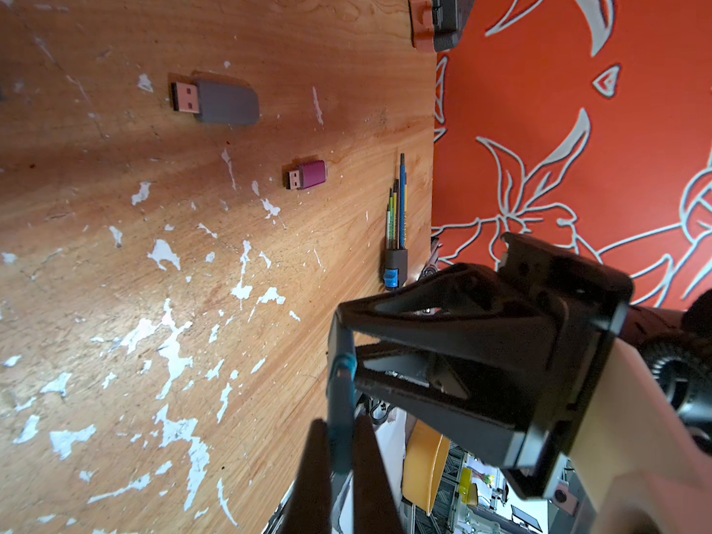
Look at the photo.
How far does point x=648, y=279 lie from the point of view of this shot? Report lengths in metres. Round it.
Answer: In this image, the depth of point x=648, y=279 is roughly 0.60m.
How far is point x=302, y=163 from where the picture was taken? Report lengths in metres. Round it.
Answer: Looking through the camera, point x=302, y=163 is about 0.24m away.
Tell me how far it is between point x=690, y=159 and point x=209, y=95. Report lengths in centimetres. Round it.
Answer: Going straight from point x=690, y=159 to point x=209, y=95 covers 68cm.
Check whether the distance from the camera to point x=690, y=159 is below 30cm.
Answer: No.
